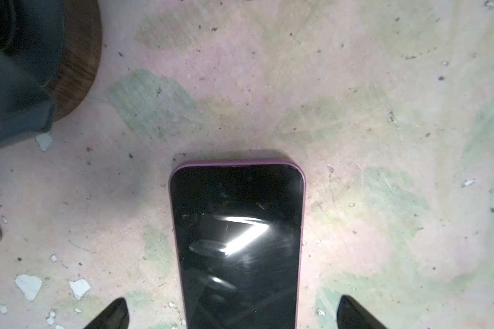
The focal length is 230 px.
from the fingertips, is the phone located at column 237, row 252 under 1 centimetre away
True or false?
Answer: False.
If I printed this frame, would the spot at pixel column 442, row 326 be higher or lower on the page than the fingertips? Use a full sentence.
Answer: In the frame, the spot at pixel column 442, row 326 appears lower than the fingertips.
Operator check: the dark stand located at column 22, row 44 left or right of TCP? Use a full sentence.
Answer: Relative to my fingers, the dark stand located at column 22, row 44 is on my left.
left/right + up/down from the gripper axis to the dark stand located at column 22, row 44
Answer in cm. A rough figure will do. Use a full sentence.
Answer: To center the dark stand located at column 22, row 44 on the tool axis, the gripper moves 9 centimetres left and 9 centimetres up.
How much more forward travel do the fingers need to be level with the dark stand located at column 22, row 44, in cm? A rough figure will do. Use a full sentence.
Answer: In the pointing direction, the distance still to close between the jaws and the dark stand located at column 22, row 44 is 5 centimetres.
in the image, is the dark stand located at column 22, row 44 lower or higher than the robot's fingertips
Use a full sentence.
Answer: The dark stand located at column 22, row 44 is higher in the image.
